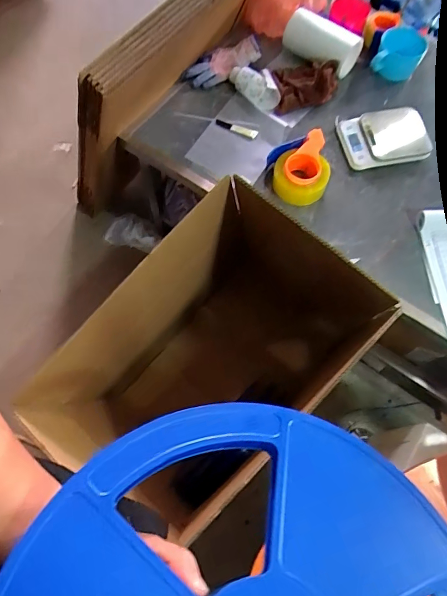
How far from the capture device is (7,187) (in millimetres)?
1665

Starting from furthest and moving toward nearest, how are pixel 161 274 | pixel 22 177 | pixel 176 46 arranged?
pixel 22 177, pixel 176 46, pixel 161 274

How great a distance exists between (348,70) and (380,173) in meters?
0.29

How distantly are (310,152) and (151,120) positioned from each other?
394mm

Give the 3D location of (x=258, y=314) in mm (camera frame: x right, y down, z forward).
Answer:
(101, 47, 1198)

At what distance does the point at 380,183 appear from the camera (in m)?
0.95

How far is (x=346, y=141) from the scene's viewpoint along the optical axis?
0.98 metres

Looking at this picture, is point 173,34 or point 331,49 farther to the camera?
point 331,49

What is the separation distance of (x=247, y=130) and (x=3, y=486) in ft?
2.97

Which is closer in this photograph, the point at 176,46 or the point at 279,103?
the point at 176,46

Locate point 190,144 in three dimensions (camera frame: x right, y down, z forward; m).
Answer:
(-0.078, -0.365, 0.989)

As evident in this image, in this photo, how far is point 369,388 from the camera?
1.23 m

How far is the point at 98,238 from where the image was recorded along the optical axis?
142.9 cm

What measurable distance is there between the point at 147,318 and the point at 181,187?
38.3cm

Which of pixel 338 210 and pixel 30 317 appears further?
pixel 30 317

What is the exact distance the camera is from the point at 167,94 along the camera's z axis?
3.429 feet

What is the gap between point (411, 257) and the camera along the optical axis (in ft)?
2.92

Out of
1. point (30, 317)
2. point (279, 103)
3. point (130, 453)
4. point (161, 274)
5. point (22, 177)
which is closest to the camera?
point (130, 453)

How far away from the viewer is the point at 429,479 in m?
0.69

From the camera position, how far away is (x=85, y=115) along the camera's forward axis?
0.93 m

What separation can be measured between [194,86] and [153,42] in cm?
23.2

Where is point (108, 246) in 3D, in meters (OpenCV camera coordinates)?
(-0.386, -0.172, 1.399)

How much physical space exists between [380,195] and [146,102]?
580 mm
